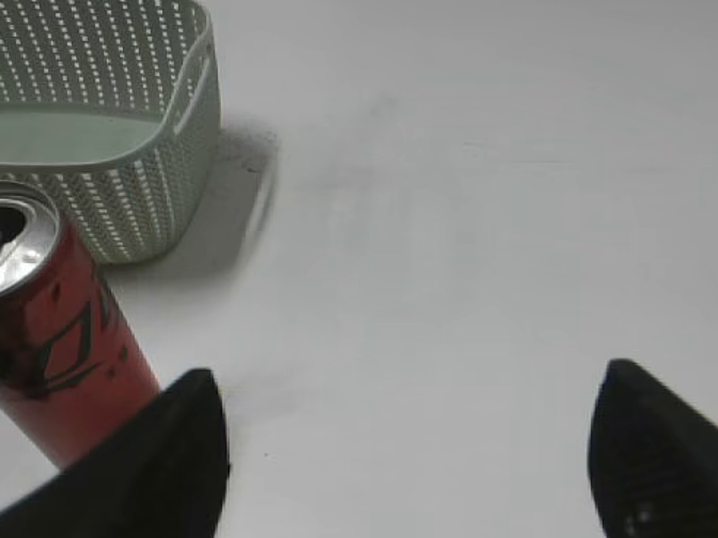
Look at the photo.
(1) Which direction and how far sideways to align the fingertips with the can at (41, 336)?
Solution: 120 millimeters left.
(2) Along the approach direction, how far must the gripper still advance to reach the can at (41, 336)?
Solution: 111 millimeters.
